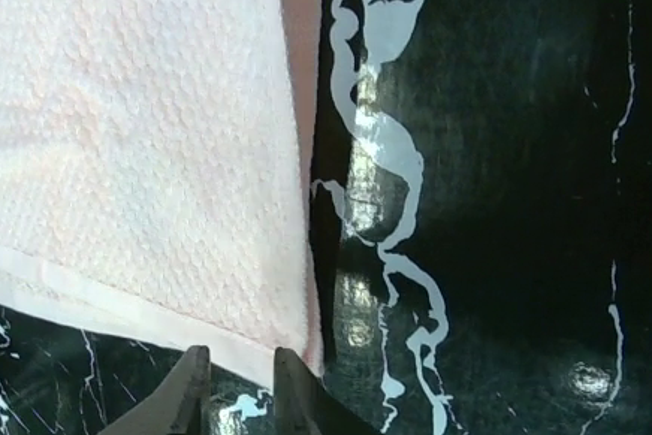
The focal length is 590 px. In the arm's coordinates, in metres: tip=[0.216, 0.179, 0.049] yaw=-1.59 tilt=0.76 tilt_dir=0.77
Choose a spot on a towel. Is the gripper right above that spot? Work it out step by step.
Towel: pixel (78, 91)
Where the gripper would land: (305, 315)
Offset right in the image ≈ -0.084 m
Offset up in the image ≈ 0.062 m
Image right, in the arm's axes = (cos(yaw), sin(yaw)) = (cos(-1.59), sin(-1.59)) = (-0.019, -1.000)
Image up, in the arm's axes = (-sin(yaw), cos(yaw)) = (1.000, -0.019)
Move = offset right * image right + offset up * image up = -0.084 * (-0.019, -1.000) + 0.062 * (1.000, -0.019) = (0.064, 0.083) m
New position = tip + move = (0.216, 0.179) + (0.064, 0.083) = (0.280, 0.262) m
Distance to move = sqrt(0.064^2 + 0.083^2) = 0.105 m
Lined up (within 0.02 m)? 0.105 >= 0.02, so no
